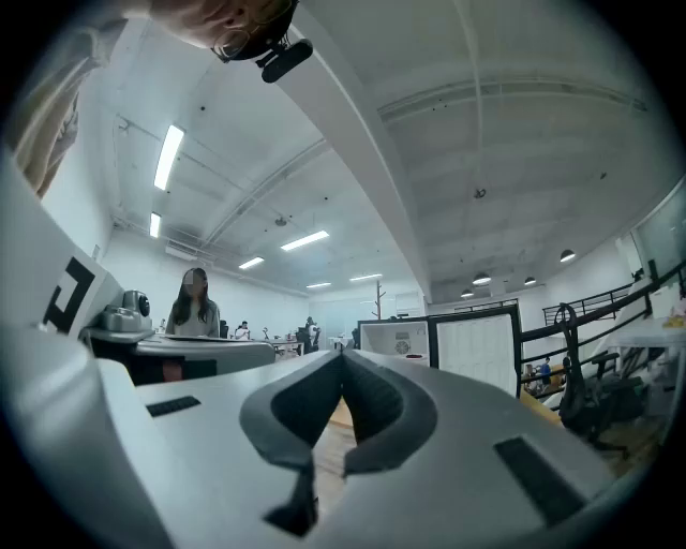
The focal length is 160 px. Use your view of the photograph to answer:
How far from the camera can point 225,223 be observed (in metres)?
3.162

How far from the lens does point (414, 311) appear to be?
205.15 inches

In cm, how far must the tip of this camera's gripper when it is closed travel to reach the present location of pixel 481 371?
78.0

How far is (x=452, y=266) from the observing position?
4947 mm

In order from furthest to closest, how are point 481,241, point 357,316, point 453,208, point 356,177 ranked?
point 357,316 → point 481,241 → point 453,208 → point 356,177

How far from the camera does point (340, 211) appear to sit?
339.3 centimetres

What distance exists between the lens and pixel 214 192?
92.10 inches

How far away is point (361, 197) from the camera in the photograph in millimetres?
2997

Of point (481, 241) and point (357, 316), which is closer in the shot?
point (481, 241)

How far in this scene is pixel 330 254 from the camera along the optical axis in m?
5.132

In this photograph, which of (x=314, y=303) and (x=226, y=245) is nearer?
(x=226, y=245)

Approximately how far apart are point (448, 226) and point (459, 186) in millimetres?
1252

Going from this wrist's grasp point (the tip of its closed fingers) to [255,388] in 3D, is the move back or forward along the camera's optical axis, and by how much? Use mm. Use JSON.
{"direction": "back", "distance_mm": 51}

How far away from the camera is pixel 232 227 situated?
139.14 inches

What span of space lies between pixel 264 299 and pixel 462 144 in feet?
21.760

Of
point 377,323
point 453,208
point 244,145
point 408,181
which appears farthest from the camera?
point 453,208

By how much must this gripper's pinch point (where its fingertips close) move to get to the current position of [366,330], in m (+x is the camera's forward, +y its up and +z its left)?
(0.820, -0.297, -0.143)

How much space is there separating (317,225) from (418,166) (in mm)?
2509

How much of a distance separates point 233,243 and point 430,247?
18.949 ft

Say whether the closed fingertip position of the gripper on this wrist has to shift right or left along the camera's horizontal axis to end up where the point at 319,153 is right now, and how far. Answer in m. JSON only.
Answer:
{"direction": "left", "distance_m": 0.310}

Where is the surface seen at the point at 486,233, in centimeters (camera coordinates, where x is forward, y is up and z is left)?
(341.5, 103.4, -379.6)

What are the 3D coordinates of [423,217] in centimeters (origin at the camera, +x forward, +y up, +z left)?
(329.6, 123.0, -180.4)

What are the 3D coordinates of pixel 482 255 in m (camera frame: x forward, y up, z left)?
(4.171, 0.518, -4.414)

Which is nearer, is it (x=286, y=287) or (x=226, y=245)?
(x=226, y=245)

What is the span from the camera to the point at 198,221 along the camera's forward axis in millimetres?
2968

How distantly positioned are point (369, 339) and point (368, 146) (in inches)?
45.48

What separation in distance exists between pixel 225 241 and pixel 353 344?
5.014m
